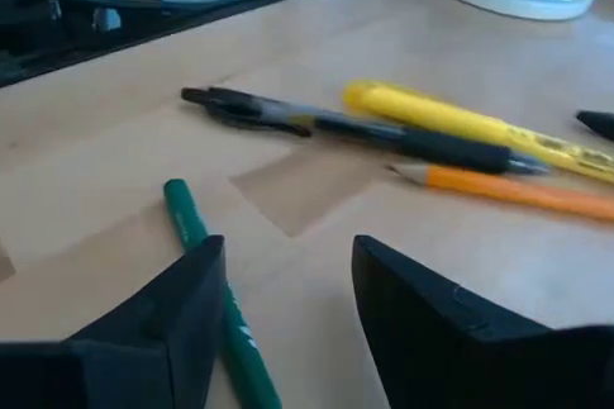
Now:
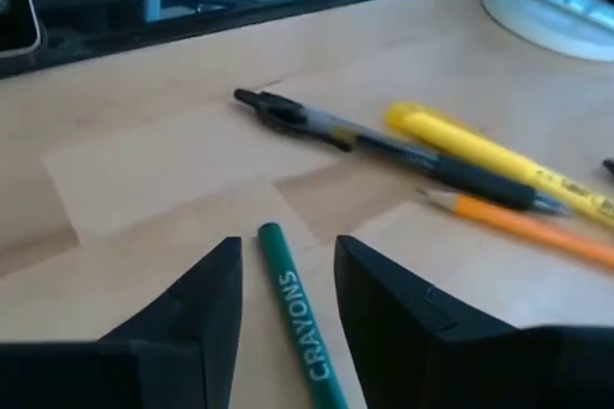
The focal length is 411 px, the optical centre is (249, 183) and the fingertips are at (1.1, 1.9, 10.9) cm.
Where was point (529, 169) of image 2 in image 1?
[500, 130]
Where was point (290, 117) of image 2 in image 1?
[244, 110]
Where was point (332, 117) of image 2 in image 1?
[288, 104]
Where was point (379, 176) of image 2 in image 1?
[342, 158]
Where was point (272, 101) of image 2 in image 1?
[224, 97]
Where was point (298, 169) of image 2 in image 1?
[255, 161]
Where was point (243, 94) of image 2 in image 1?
[192, 93]
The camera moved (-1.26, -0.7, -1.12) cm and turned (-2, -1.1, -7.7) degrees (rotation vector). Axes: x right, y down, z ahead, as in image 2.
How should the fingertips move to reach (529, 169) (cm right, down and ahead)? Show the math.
Match in image 1: (500, 130)
Lens distortion: small
Without the rotation = (500, 130) rotated by (2, 1.1, 7.7) degrees = (518, 150)
Parallax in y = 150 - 169 = -19 px
Pixels from centre = 150 - 183 = -33 px
Depth = (focal length * move down - pixels from centre * move ahead) / parallax = (411 * (-0.7) - (-33) * (-1.12)) / (-19) = (-287.7 - 36.96) / (-19) = -324.66 / (-19) = 17.1 cm
Right of the camera ≈ 11.8 cm
Down from the camera ≈ -0.6 cm
Offset = (right, down, depth) - fingertips = (11.8, -0.6, 17.1) - (1.1, 1.9, 10.9) = (10.7, -2.5, 6.2) cm
Between the fingers? no
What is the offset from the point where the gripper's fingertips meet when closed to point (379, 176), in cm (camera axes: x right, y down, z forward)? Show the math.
Match in image 1: (342, 158)
Lens distortion: small
Without the rotation = (342, 158) rotated by (2, 1.1, 7.7) degrees = (354, 157)
Parallax in x = 354 - 379 = -25 px
Pixels from centre = 354 - 249 = 105 px
Depth = (focal length * move right - pixels from centre * move ahead) / parallax = (411 * (-1.26) - 105 * (-1.12)) / (-25) = (-517.86 - (-117.6)) / (-25) = -400.26 / (-25) = 16.0 cm
Right of the camera = (x - centre x) * depth / focal length = (379 - 249) * 16.0 / 411 = 5.1 cm
Down from the camera = (y - centre y) * depth / focal length = (176 - 183) * 16.0 / 411 = -0.3 cm
Offset = (right, down, depth) - fingertips = (5.1, -0.3, 16.0) - (1.1, 1.9, 10.9) = (4.0, -2.2, 5.1) cm
Between the fingers? no
